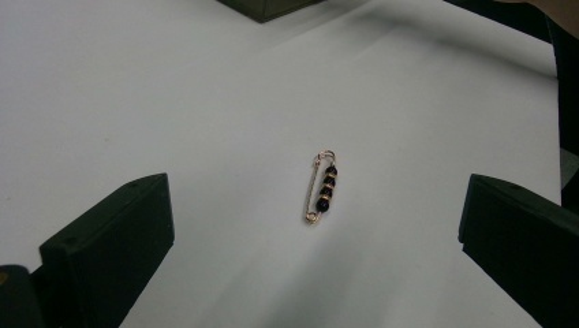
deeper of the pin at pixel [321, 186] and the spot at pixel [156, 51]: the spot at pixel [156, 51]
